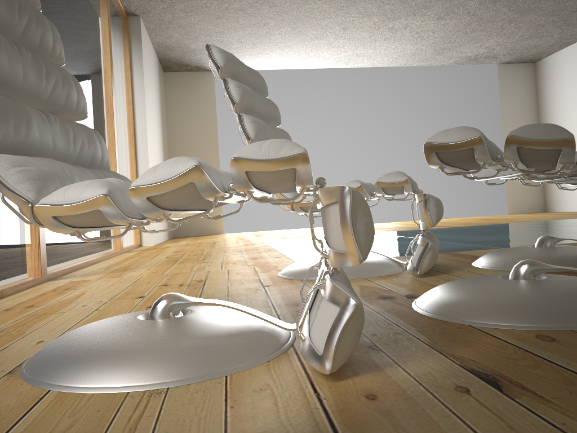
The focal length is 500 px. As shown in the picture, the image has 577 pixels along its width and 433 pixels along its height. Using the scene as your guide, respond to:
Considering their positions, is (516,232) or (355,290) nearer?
(355,290)

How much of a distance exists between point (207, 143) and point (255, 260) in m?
4.85

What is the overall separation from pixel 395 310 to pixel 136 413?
74cm

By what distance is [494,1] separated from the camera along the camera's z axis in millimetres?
5534

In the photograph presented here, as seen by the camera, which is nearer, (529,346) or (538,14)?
(529,346)

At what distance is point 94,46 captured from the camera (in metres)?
3.84

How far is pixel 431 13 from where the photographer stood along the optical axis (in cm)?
578

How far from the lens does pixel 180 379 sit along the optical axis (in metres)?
0.81

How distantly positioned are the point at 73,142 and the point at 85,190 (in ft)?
1.20

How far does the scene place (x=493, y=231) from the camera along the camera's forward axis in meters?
4.10

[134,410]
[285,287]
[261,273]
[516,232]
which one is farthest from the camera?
[516,232]

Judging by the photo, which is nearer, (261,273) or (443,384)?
(443,384)

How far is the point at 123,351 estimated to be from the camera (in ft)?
2.83

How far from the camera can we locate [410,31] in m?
6.32

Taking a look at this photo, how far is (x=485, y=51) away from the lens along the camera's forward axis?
7.39m

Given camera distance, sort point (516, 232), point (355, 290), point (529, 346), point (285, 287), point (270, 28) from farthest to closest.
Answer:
point (270, 28) > point (516, 232) > point (285, 287) > point (355, 290) > point (529, 346)

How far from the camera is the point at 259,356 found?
0.90 meters

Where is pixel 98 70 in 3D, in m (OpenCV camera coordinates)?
(-1.49, -1.03, 3.92)

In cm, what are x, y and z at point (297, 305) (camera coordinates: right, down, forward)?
(2, 29, 141)

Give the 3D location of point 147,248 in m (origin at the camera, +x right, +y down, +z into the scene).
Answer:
(-1.34, 0.45, 4.75)

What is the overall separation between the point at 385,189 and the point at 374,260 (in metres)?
0.33

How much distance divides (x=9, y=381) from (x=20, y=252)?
151 centimetres

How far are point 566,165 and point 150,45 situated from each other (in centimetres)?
573
